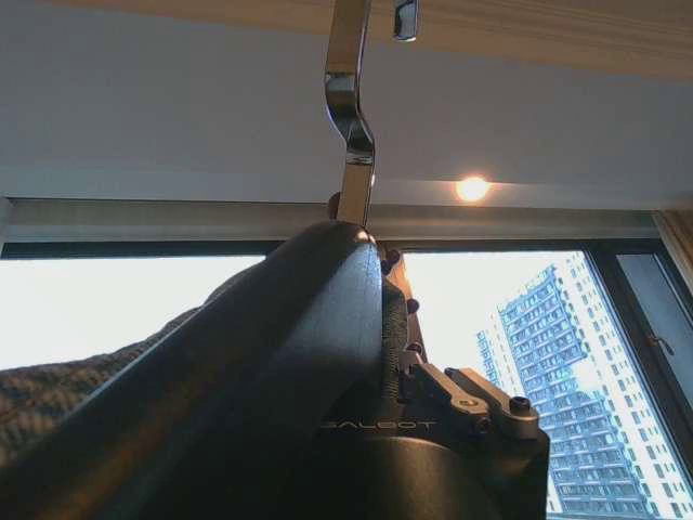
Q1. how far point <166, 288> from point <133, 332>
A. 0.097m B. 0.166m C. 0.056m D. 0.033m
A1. B.

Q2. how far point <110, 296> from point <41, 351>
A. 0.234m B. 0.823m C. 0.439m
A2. A.

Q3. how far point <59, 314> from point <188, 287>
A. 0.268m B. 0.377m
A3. B.

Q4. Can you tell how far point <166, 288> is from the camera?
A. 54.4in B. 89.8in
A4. A.

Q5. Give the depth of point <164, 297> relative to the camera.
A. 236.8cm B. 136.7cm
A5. B.

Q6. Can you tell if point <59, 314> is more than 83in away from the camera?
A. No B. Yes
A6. A.

